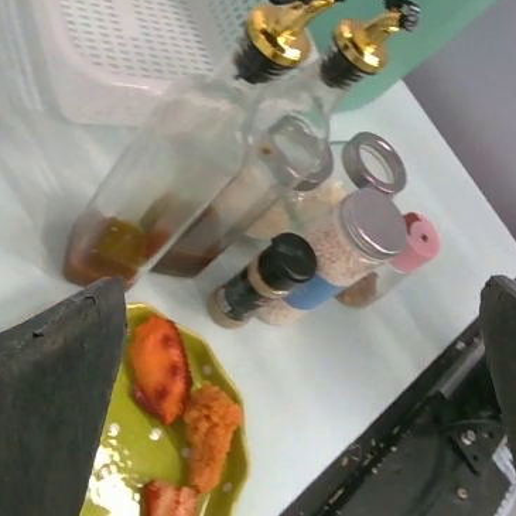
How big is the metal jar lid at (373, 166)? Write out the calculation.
Real span ≈ 6.8 cm
Edge pixels: (353, 136), (393, 196)
Apparent span = √((393 − 353)² + (196 − 136)²) = 72 px
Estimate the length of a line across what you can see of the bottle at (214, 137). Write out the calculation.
Real span ≈ 5.6 cm
Edge pixels: (163, 101), (245, 159)
Apparent span = √((245 − 163)² + (159 − 101)²) = 100 px
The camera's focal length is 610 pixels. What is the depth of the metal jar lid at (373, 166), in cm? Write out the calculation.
Depth = focal length × real span ÷ apparent span = 610 × 6.8 ÷ 72 = 57.6 cm
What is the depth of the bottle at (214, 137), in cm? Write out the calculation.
Depth = focal length × real span ÷ apparent span = 610 × 5.6 ÷ 100 = 34.2 cm
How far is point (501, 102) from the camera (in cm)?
88.6
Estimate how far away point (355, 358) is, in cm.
58.2
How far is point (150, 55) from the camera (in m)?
0.612
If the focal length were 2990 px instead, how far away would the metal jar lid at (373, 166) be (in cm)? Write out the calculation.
Depth = focal length × real span ÷ apparent span = 2990 × 6.8 ÷ 72 = 282.4 cm
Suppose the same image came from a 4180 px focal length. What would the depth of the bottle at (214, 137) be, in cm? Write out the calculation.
Depth = focal length × real span ÷ apparent span = 4180 × 5.6 ÷ 100 = 234.1 cm
